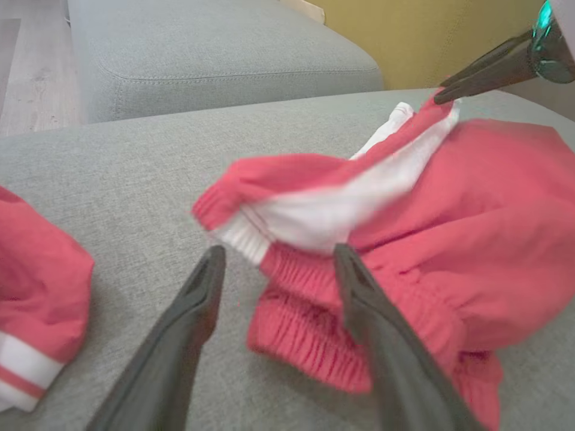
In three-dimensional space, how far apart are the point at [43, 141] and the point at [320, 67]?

17.9 inches.

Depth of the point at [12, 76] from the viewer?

40.3 inches.

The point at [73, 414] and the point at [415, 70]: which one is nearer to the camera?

The point at [73, 414].

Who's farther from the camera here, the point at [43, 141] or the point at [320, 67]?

The point at [320, 67].

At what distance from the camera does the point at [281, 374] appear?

4.4 inches.

